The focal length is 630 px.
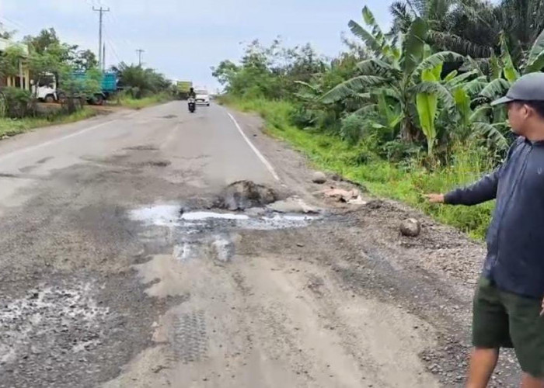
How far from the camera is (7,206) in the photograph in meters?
8.36

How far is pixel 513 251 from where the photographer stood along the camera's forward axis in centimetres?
297

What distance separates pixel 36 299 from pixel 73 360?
1.22 metres

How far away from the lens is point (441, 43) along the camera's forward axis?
29.0 metres

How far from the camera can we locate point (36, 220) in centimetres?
767

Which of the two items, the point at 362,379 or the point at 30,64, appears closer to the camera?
the point at 362,379

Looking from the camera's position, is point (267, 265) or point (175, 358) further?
point (267, 265)

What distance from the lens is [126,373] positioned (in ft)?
12.4

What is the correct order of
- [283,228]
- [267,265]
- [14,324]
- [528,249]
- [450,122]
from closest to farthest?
[528,249] < [14,324] < [267,265] < [283,228] < [450,122]

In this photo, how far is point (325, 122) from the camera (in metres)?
26.4

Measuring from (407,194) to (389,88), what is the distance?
478 centimetres

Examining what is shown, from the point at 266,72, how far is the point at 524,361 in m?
52.2

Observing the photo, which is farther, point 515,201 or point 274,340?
point 274,340

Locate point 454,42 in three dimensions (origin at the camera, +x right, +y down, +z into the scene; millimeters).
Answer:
(8338, -6951, 29031)

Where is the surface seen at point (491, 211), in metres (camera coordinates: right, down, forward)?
(3.18, 0.25, 9.20)

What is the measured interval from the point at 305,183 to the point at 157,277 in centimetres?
654

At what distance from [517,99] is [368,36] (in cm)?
1289

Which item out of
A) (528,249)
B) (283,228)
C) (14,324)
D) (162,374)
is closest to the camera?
(528,249)

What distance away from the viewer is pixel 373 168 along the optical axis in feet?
48.1

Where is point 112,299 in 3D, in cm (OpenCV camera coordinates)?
(-127, 84, 505)

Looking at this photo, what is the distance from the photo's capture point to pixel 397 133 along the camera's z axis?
16609 millimetres

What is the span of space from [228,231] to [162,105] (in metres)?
55.2

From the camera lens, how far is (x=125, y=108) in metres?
46.5
